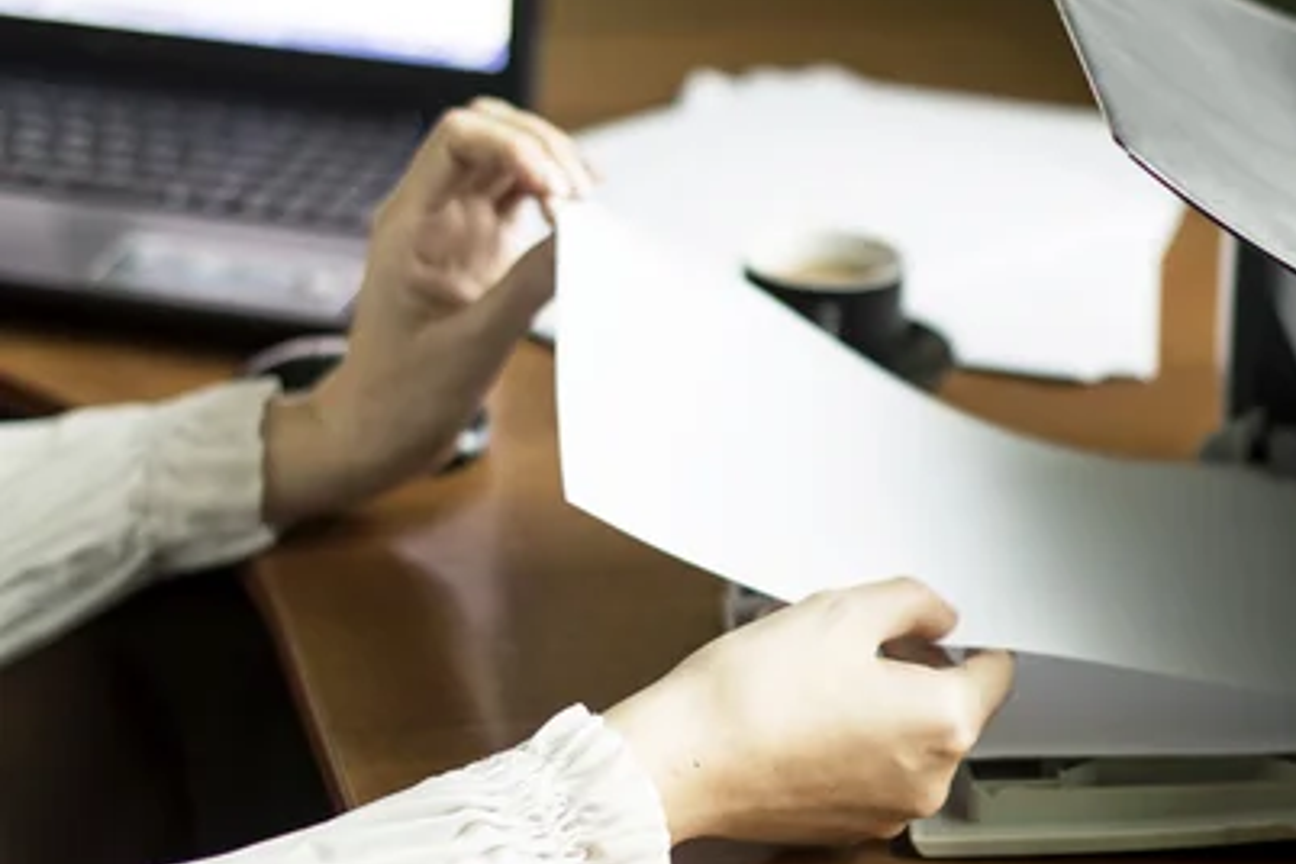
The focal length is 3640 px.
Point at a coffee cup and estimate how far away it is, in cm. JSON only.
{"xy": [849, 298], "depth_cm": 131.9}
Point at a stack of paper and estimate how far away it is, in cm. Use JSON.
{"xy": [923, 191], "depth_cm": 157.7}
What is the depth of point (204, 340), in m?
1.403
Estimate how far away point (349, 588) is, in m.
1.249
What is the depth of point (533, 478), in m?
1.325
